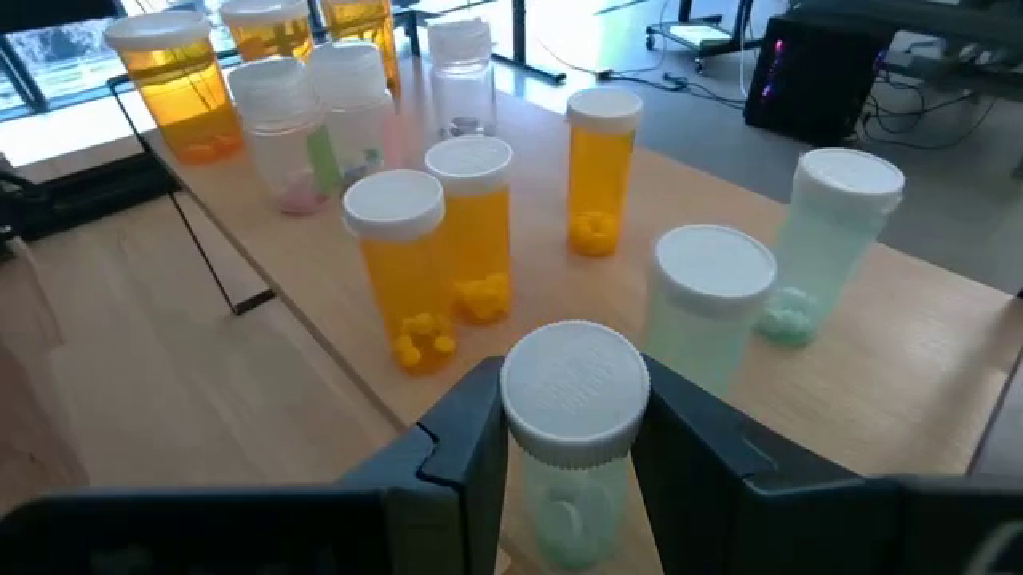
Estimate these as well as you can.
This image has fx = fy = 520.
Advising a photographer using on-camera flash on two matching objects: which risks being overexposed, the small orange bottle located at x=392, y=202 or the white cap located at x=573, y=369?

The white cap.

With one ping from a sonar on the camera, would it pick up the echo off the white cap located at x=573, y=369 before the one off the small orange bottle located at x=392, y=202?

Yes.

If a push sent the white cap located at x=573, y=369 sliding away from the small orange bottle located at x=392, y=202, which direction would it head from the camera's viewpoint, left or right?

Right.

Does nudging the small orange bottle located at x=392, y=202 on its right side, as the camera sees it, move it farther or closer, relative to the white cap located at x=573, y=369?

Farther.

